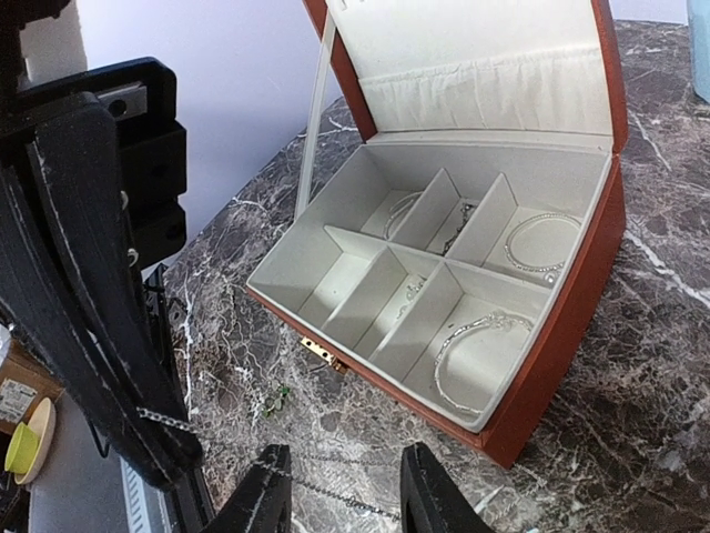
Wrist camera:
**Is the gripper's right side, from the camera's view, the side facing the lid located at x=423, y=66?**
Yes

**Suppose the lid was the goal and the gripper had been traveling to the left as the camera sees it. Has it stopped short or overshot?**
Overshot

